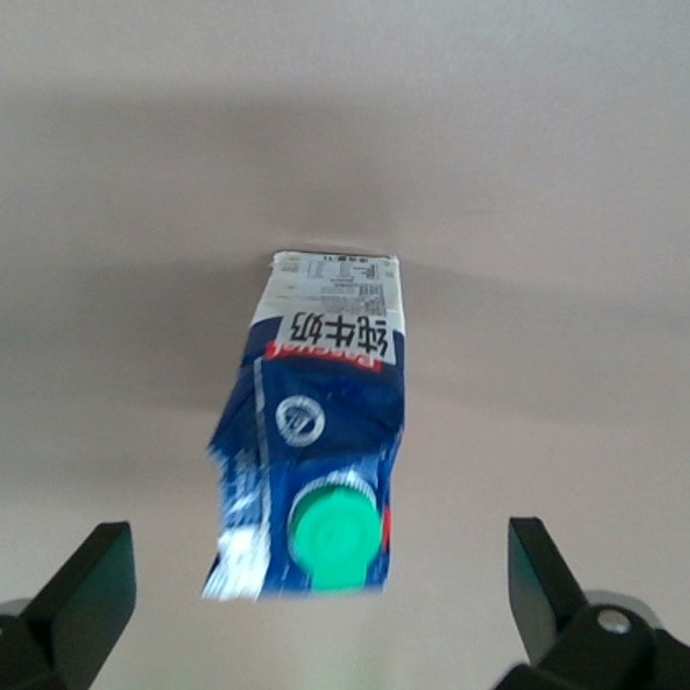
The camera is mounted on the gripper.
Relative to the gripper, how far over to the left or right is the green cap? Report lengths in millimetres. right by 2mm
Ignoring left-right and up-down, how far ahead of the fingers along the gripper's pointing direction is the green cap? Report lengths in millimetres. 47mm
